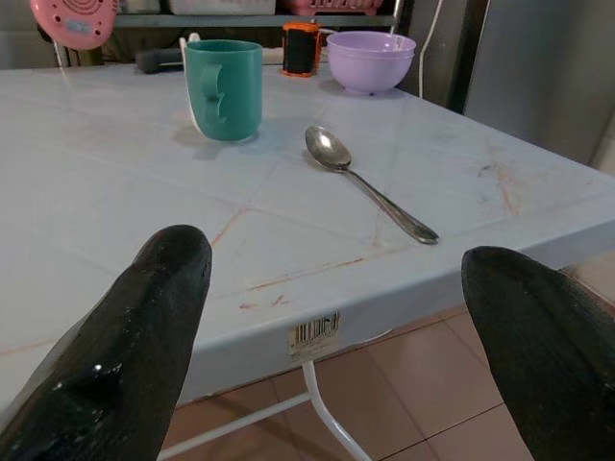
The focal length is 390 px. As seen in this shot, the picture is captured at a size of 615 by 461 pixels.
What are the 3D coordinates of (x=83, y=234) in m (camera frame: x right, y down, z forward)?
(-0.161, 0.005, 0.274)

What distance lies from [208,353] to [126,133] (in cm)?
33.7

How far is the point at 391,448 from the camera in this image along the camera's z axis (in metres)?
0.860

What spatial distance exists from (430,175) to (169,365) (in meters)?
0.357

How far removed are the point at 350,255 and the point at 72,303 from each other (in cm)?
17.2

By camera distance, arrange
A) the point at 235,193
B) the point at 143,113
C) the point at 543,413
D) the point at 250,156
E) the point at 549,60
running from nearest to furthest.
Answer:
1. the point at 543,413
2. the point at 235,193
3. the point at 250,156
4. the point at 143,113
5. the point at 549,60

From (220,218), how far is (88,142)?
0.220 meters

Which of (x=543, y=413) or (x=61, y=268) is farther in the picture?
(x=61, y=268)

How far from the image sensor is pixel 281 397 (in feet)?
3.082

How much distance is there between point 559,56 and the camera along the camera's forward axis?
0.898 meters

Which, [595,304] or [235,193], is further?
[235,193]

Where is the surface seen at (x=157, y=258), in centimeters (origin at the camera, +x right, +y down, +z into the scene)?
(-3.2, 0.6, 8.0)

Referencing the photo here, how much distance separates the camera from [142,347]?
6.2 centimetres

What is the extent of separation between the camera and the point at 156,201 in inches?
12.57

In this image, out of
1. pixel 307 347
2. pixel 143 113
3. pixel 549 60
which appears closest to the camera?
pixel 307 347

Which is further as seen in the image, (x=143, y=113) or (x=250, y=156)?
(x=143, y=113)

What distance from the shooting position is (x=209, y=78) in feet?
1.211

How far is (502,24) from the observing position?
0.806 metres

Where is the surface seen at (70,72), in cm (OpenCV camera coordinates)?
(-43.3, -28.1, 69.7)

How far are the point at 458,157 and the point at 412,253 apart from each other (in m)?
0.210

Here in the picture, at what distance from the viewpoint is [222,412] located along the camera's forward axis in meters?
0.904

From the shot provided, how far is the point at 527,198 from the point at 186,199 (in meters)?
0.306

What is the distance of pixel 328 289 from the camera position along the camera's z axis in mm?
243
